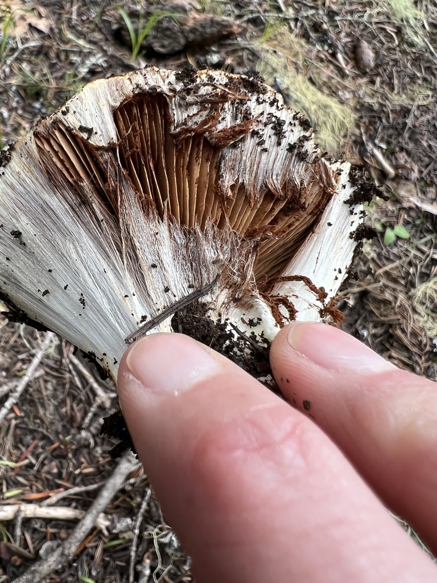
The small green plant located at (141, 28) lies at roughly 25.7 centimeters from the camera.
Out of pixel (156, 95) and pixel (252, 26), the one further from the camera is pixel (252, 26).
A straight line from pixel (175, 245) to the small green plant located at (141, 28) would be 16.6 centimeters long.
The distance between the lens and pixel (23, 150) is 13.1 centimeters.
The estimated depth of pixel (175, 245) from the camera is 14.3 centimeters.
